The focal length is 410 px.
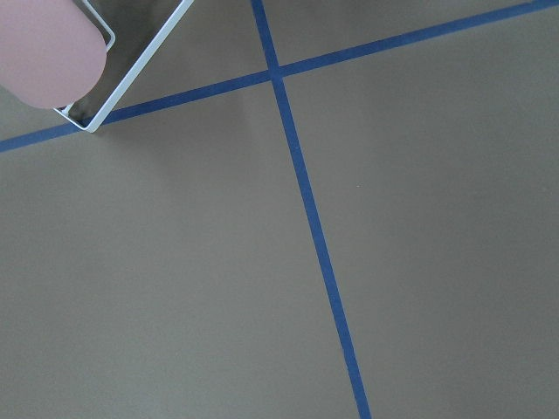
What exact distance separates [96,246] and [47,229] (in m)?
0.046

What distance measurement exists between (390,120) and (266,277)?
0.177 metres

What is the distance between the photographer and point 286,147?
14.10 inches

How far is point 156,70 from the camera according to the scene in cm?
35.7

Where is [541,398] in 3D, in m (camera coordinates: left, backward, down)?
(-0.234, -0.361, 0.167)

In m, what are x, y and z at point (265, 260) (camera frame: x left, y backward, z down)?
(0.013, -0.360, 0.043)

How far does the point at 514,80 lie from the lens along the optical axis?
1.170ft

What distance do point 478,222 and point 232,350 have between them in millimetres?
245

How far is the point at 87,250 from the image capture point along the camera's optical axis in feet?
1.179

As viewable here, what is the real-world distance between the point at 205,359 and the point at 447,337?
0.216 meters

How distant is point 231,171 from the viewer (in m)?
0.358

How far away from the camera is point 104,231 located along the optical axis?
359 millimetres

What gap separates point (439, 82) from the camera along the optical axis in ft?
1.171

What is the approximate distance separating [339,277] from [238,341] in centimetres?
10.6

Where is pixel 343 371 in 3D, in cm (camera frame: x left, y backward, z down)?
(-5.7, -36.1, 14.2)

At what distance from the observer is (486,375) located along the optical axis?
14.21 inches

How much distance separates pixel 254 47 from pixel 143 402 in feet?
1.083

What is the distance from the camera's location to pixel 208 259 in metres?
0.360
